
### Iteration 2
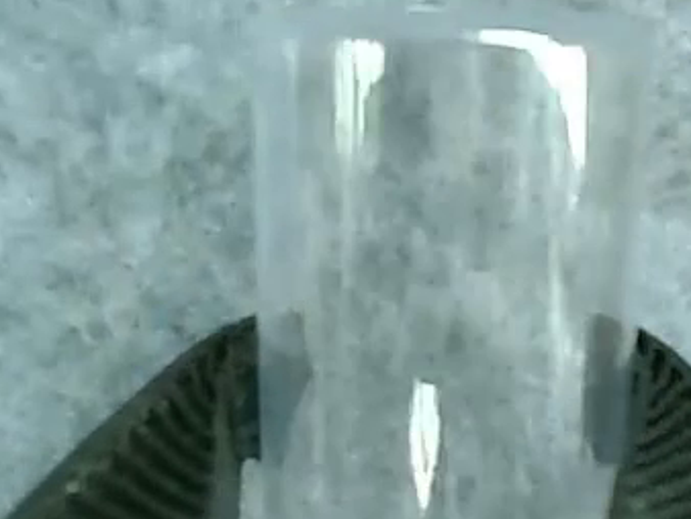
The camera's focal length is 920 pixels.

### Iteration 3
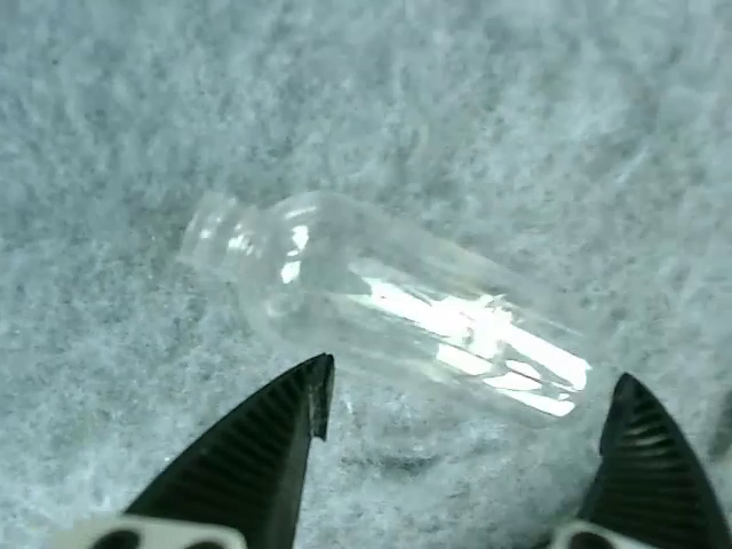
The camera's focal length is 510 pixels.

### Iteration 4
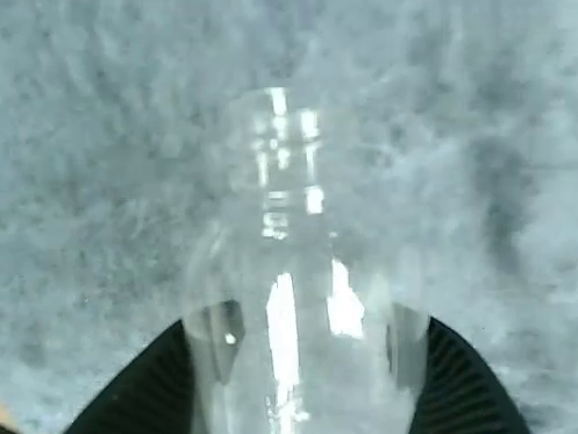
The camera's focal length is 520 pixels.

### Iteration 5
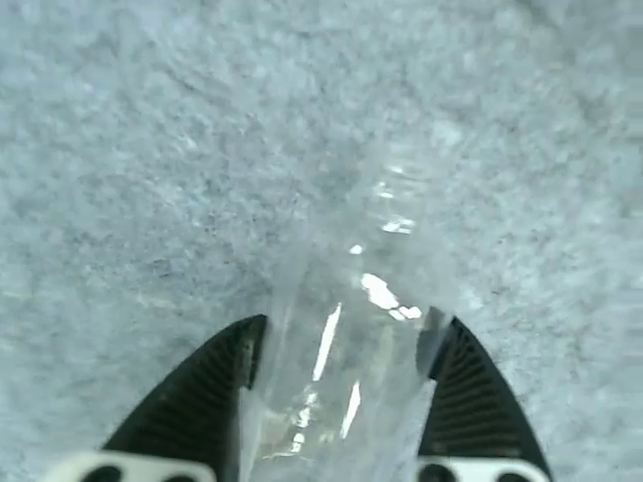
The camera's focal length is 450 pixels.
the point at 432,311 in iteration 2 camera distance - 4.7 in
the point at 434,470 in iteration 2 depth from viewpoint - 4.9 in
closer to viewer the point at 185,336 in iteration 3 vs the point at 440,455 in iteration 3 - the point at 185,336 in iteration 3
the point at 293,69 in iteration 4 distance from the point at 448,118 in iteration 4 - 1.4 in
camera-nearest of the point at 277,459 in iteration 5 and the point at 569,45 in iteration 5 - the point at 569,45 in iteration 5
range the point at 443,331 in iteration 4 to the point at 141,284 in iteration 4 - 3.3 in
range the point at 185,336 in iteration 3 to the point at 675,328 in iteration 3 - 6.8 in
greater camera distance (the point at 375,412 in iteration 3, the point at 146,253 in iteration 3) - the point at 375,412 in iteration 3
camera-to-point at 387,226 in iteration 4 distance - 4.8 in
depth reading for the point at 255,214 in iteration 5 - 4.6 in
